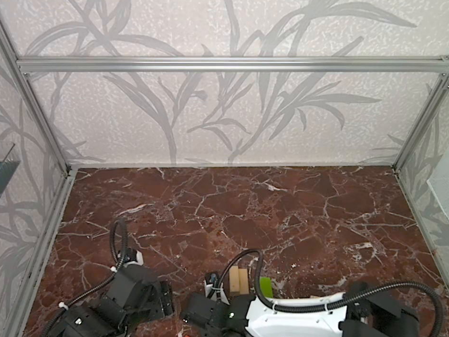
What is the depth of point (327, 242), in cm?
104.6
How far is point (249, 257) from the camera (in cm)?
101.4
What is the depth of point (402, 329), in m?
0.494
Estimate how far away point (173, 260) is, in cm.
100.6
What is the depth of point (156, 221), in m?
1.093
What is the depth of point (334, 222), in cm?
109.2
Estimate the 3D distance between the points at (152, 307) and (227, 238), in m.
0.413
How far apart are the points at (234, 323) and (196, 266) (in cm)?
38.1
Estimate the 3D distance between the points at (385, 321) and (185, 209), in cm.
72.2
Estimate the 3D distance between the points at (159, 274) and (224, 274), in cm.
26.4
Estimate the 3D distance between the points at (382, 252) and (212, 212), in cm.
52.0
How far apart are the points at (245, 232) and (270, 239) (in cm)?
8.0
